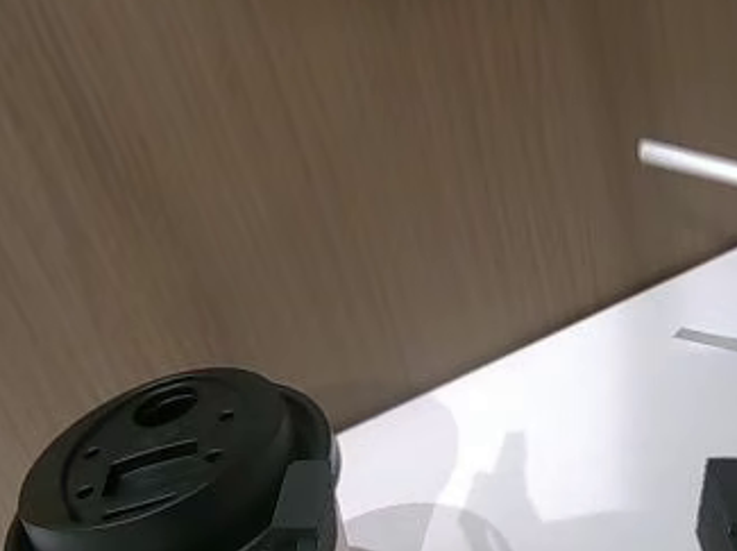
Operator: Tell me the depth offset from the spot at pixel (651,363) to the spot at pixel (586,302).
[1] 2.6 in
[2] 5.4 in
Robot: 1
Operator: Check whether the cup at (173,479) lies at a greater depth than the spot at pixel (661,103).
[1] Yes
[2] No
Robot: 2
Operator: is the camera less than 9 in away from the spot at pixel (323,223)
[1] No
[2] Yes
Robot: 1
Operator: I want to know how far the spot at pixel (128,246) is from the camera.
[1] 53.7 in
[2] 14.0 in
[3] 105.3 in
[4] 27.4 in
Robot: 2
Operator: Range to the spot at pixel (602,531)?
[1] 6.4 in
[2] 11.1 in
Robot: 2
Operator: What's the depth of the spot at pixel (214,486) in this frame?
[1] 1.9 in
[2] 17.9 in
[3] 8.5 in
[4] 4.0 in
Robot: 3
